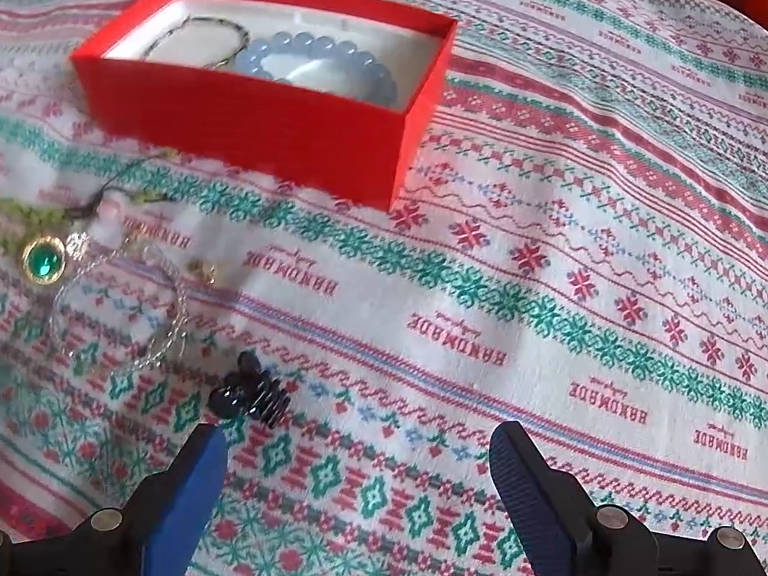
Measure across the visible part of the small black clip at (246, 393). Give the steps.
Actual span ≈ 2.5 cm
Opposite edges: (224, 376), (281, 421)
Span in pixels = √((281 - 224)² + (421 - 376)²) = 73 px
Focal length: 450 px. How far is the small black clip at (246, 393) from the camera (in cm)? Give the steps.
Distance = focal length × actual span / span in pixels = 450 × 2.5 / 73 = 15.4 cm
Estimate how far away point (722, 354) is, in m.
0.169
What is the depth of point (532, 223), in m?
0.189
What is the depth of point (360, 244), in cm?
18.2
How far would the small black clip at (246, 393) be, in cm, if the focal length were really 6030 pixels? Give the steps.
Distance = focal length × actual span / span in pixels = 6030 × 2.5 / 73 = 206.5 cm
